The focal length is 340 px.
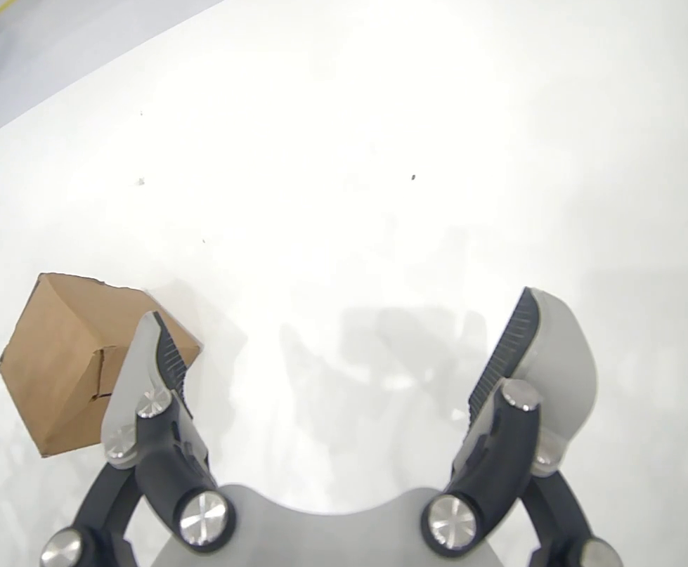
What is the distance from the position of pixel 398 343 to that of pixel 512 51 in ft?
0.692

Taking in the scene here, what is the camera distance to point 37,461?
27.4cm

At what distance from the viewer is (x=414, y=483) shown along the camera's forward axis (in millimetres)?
190

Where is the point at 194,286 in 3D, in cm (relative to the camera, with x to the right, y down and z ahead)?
(-11.7, 0.2, 26.6)

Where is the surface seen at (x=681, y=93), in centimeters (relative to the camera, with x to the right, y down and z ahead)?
(20.0, -11.3, 19.6)

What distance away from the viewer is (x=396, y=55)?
0.258 meters

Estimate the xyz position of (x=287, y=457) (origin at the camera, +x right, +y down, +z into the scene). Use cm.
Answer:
(-3.4, 11.3, 21.3)

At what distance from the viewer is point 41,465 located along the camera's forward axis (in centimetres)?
27.2

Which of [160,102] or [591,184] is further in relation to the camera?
[160,102]

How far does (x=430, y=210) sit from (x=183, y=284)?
7.82 inches

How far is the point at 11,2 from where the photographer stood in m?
2.257

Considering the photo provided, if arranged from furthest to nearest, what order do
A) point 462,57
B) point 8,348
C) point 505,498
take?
point 462,57, point 8,348, point 505,498

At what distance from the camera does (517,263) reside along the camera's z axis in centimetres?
20.2

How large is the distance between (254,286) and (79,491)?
23.3 cm

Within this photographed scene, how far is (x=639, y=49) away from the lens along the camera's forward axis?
208 millimetres

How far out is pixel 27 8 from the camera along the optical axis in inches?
82.56

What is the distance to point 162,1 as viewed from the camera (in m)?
1.578

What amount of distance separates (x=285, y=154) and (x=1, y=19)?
150.66 inches

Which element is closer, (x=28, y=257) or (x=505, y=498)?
(x=505, y=498)

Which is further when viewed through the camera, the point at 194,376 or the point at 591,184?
the point at 194,376

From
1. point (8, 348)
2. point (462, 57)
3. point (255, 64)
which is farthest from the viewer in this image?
point (255, 64)

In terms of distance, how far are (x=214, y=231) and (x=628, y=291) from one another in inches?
10.79

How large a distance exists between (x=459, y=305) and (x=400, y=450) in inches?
3.64
